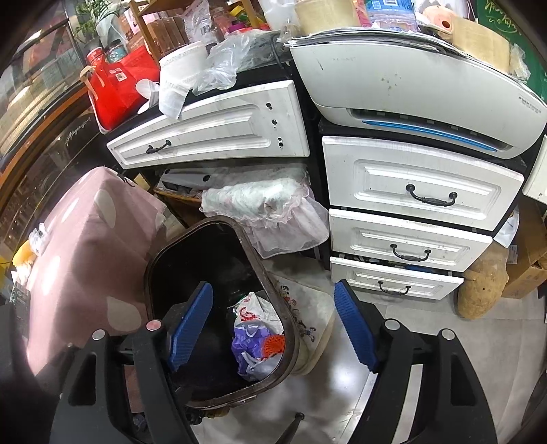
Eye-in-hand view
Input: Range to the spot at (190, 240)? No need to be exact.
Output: 0.37 m
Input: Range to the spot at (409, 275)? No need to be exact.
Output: 0.48 m
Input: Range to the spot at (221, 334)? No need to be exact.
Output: 0.48 m
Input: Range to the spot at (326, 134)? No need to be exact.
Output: 0.32 m
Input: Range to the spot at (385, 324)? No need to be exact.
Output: 0.07 m
